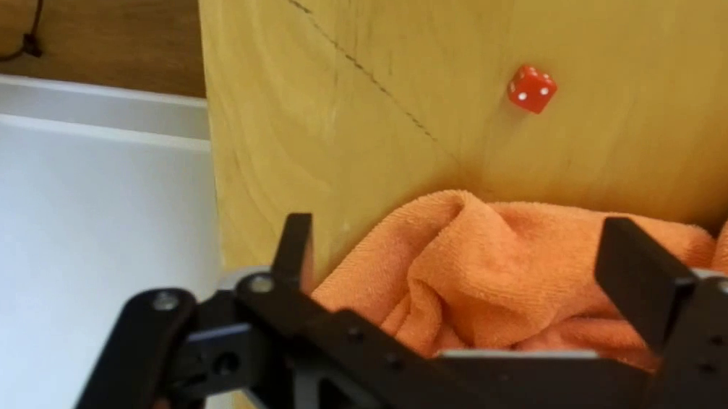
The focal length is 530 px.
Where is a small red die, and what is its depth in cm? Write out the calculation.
Location: (531, 89)
Endpoints: (512, 77), (548, 101)
Apparent size = sqrt((548 - 512)^2 + (101 - 77)^2) = 43 px
Physical size: about 1.9 cm
Distance = focal length * physical size / apparent size = 530 * 1.9 / 43 = 23.4 cm
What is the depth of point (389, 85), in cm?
25.8
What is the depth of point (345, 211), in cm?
29.7
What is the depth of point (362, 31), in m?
0.247
